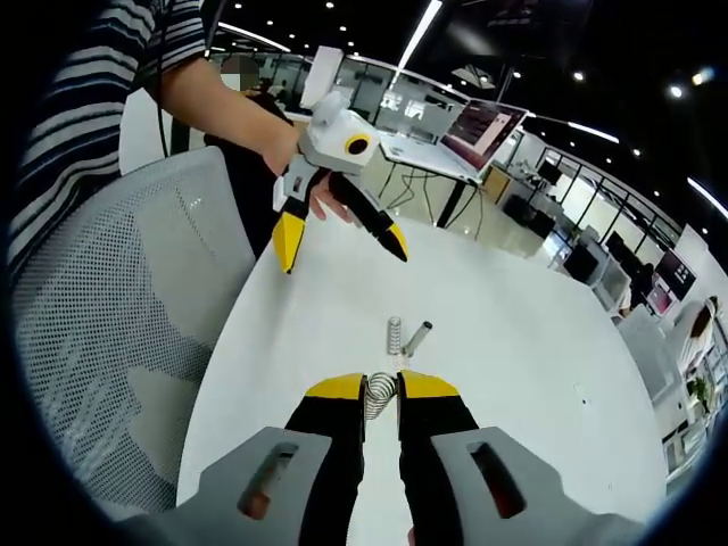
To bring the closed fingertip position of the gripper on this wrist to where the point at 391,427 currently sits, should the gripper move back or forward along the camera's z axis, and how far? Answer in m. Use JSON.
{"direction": "forward", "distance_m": 0.075}

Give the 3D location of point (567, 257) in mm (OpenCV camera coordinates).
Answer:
(3673, -245, 3501)

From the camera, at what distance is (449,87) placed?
3.96m

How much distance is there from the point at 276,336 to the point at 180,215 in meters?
0.17

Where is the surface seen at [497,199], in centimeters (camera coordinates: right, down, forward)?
(253.1, -145.0, 432.1)

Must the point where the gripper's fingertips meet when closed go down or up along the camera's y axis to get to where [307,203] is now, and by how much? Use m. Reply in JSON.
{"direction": "up", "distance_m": 0.125}

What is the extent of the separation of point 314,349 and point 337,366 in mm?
31

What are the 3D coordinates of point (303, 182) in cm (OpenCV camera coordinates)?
(-6.9, -8.6, 21.7)

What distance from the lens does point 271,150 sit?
24.6cm

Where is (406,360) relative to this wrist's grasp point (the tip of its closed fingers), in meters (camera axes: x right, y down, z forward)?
(0.035, 0.045, 0.146)

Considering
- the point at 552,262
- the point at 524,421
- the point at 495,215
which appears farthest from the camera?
the point at 495,215

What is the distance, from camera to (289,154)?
0.24 metres

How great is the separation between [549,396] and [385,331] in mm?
303

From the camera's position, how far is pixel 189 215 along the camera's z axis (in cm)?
19.7

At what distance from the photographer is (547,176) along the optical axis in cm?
351.6

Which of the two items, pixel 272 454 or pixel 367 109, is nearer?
pixel 272 454

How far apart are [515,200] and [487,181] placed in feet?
2.33

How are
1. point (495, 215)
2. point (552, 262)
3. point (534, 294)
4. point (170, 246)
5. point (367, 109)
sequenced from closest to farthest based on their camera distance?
point (170, 246), point (534, 294), point (552, 262), point (495, 215), point (367, 109)

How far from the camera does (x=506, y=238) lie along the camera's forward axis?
3209 mm

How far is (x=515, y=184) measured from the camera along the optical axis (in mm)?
4068

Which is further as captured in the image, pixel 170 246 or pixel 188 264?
pixel 188 264

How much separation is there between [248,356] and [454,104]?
571.9 centimetres

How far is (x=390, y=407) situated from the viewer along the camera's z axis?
0.22 metres

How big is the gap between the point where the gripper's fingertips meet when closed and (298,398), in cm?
12.0

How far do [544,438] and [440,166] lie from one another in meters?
0.60

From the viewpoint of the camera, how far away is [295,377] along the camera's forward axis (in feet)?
0.70
